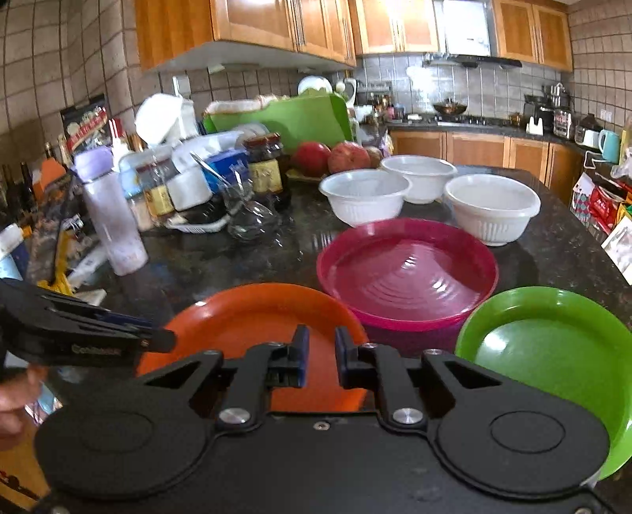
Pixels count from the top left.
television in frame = false
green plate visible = true
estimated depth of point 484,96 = 230.6 cm
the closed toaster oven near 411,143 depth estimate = not found
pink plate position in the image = 407,273
